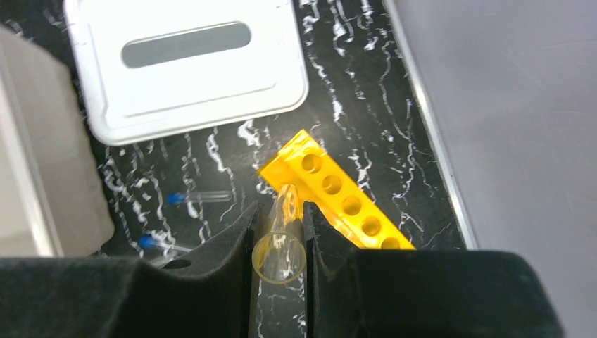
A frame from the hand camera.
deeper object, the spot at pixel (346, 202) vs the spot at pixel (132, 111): spot at pixel (132, 111)
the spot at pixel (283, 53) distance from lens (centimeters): 40.4
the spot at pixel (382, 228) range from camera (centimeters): 33.7
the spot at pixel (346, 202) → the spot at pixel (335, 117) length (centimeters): 13.7
